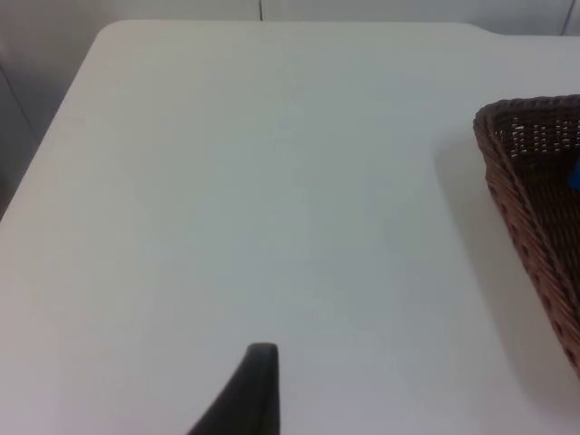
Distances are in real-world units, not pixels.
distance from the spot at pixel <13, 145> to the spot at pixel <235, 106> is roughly 490 millimeters
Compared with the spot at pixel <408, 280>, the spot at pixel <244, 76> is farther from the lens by 195 millimeters.
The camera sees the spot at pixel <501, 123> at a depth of 515 millimeters.
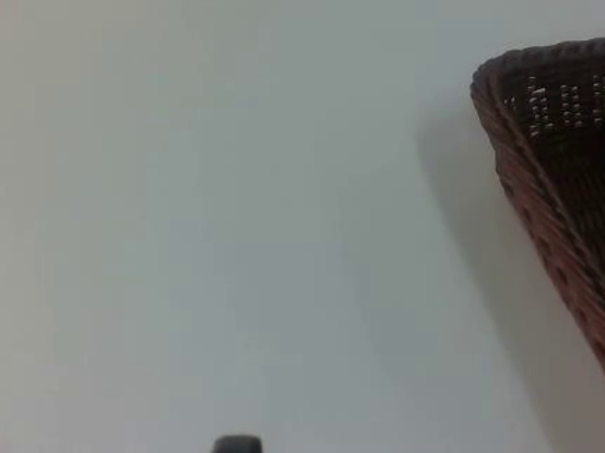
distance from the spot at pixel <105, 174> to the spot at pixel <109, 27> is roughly 163 millimeters
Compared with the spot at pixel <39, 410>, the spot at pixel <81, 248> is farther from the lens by 75 millimeters.
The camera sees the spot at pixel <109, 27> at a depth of 670 millimeters.
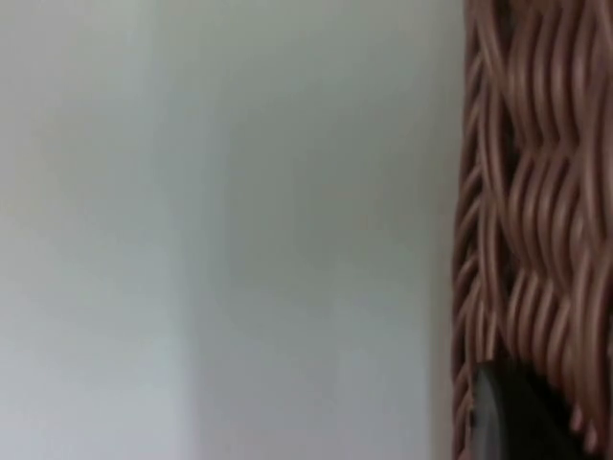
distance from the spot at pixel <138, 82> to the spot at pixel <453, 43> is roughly 96 millimeters
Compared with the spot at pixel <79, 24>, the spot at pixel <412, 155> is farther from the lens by 36 millimeters.
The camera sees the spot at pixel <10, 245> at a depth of 159 millimeters.
